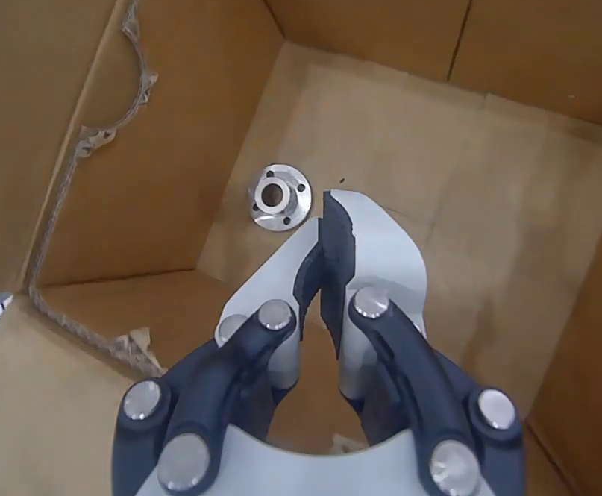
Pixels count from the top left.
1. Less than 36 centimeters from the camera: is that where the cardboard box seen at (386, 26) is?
yes
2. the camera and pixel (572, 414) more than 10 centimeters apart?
yes
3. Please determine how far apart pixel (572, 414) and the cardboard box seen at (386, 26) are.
approx. 27.6 centimeters
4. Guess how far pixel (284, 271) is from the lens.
approx. 10.7 centimeters
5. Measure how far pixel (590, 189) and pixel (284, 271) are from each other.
approx. 25.8 centimeters
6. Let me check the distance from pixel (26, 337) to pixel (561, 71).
approx. 32.4 centimeters
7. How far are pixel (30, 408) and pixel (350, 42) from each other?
approx. 29.1 centimeters
